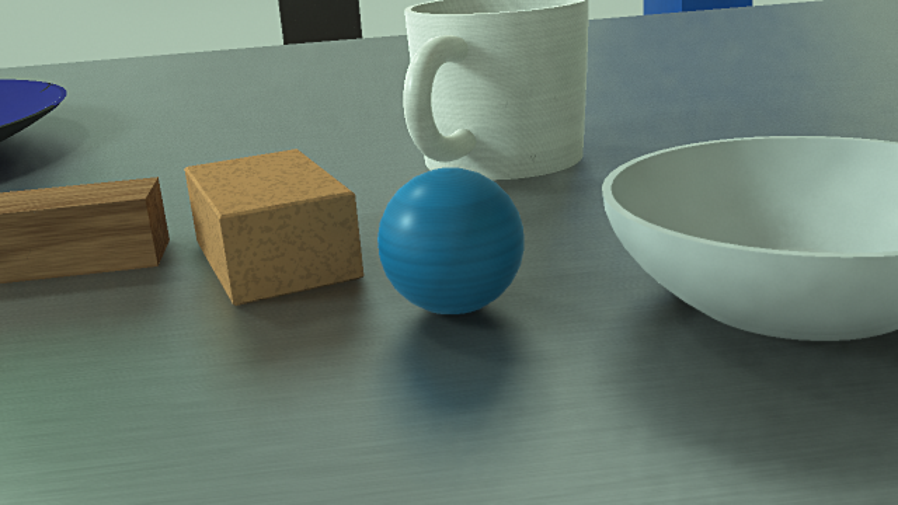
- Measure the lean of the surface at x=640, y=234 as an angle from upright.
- 10°.
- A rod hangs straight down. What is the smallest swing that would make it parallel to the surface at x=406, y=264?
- 0°.
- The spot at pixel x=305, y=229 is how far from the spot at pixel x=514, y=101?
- 4.8 in.
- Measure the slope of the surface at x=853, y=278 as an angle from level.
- 73°.
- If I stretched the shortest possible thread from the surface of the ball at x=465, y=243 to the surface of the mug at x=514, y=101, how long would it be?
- 2.9 in.
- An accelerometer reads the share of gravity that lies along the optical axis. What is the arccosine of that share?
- 70°.
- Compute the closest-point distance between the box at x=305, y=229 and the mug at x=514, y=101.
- 1.5 in.
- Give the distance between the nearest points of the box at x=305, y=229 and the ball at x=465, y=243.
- 0.7 in.
